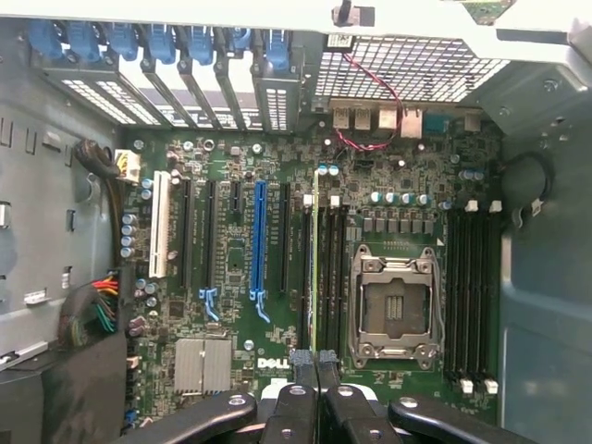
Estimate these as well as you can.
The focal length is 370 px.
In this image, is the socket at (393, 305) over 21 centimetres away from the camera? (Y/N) Y.
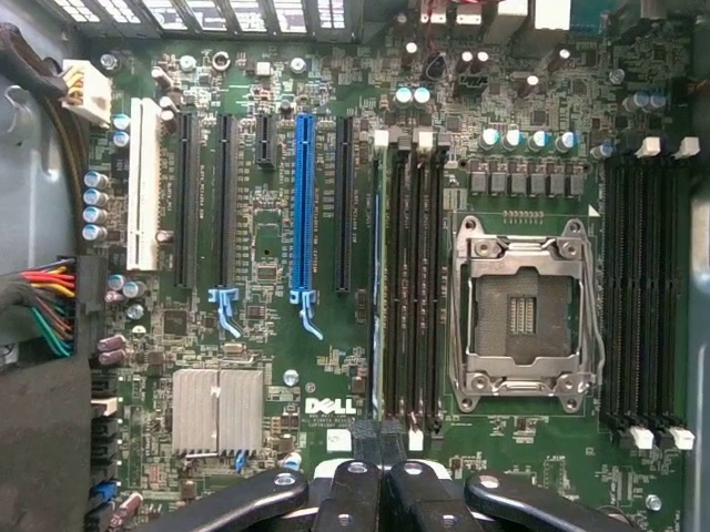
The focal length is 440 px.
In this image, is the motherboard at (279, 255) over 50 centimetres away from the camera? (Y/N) N.
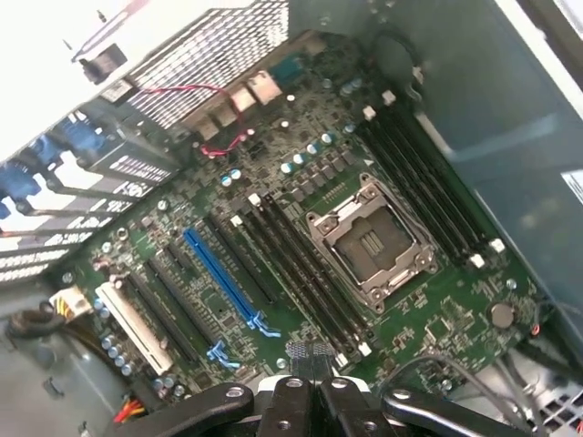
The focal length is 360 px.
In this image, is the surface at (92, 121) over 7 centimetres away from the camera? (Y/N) Y.
